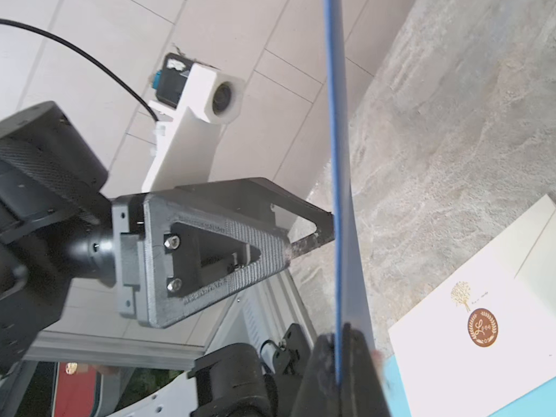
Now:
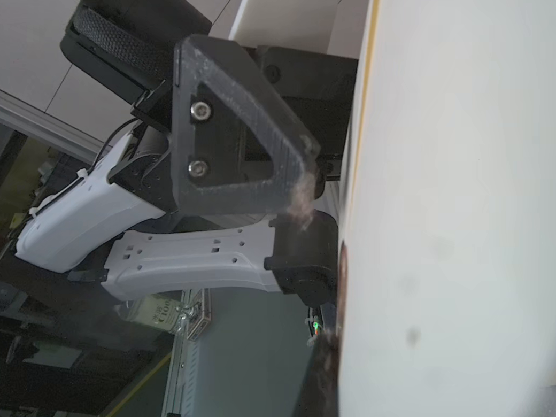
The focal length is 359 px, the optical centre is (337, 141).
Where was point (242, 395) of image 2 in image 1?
out of view
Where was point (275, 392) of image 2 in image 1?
out of view
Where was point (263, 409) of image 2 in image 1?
out of view
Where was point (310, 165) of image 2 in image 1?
moved
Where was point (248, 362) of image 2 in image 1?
out of view
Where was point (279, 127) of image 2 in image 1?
moved
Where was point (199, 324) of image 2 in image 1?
out of view
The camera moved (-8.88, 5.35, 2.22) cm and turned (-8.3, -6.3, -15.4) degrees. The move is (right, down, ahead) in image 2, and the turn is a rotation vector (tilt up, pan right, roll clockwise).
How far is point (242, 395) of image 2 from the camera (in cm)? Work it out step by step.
Match in image 1: out of view, so can't triangulate
Estimated depth ≈ 56.1 cm
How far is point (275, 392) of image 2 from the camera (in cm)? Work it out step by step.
Match in image 1: out of view, so can't triangulate
Estimated depth ≈ 51.3 cm
